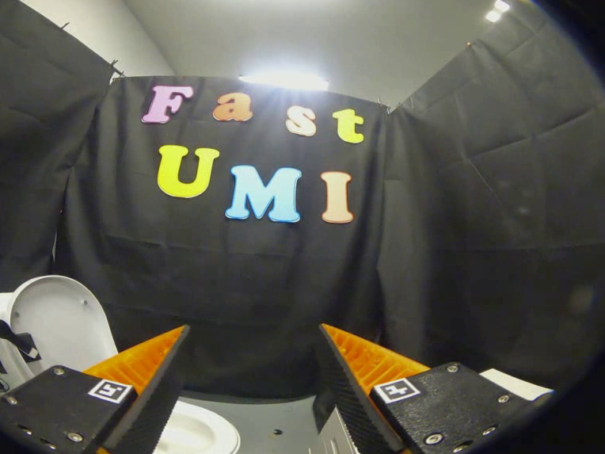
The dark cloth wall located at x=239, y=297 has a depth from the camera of 1.10 m.
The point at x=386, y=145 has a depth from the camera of 1.37 m.
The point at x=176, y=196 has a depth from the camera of 1.13 m.
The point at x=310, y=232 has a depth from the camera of 1.22 m.
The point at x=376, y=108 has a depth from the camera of 1.48 m.
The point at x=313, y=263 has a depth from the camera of 1.19 m.
